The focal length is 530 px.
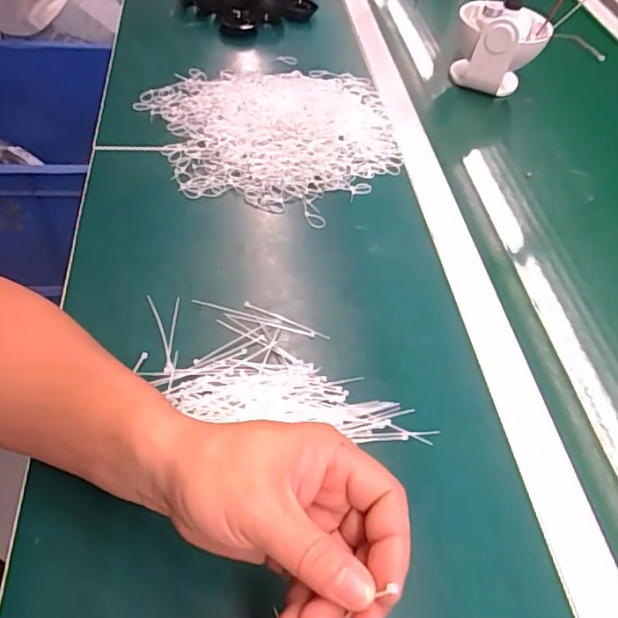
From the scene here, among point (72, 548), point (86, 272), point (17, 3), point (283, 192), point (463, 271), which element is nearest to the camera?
point (72, 548)

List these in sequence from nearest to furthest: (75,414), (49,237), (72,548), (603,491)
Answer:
1. (75,414)
2. (72,548)
3. (603,491)
4. (49,237)

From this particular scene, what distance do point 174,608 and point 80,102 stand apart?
108.7 centimetres

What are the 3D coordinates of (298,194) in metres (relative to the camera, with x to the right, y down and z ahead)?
(-0.012, -0.119, 0.563)

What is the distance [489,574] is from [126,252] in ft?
1.281

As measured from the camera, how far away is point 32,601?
29.8cm

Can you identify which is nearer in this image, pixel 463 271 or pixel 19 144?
pixel 463 271

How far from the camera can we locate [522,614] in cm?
32.3

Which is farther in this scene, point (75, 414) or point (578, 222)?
point (578, 222)

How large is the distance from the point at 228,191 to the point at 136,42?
1.208 feet

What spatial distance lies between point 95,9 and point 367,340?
111.2 centimetres

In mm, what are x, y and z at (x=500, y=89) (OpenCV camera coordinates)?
(258, -297, 761)

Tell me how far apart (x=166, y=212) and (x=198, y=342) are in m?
0.170

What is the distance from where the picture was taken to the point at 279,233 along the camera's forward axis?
0.524 m

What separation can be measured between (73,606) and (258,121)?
0.512 metres

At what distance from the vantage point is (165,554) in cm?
32.7

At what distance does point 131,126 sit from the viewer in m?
0.621

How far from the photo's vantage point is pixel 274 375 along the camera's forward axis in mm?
410

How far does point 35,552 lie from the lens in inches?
12.19

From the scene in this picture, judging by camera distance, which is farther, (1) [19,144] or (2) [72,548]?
(1) [19,144]

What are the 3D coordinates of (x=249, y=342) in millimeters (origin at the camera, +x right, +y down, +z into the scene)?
(-49, 27, 429)

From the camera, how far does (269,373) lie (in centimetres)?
41.0

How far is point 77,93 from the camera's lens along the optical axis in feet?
3.610
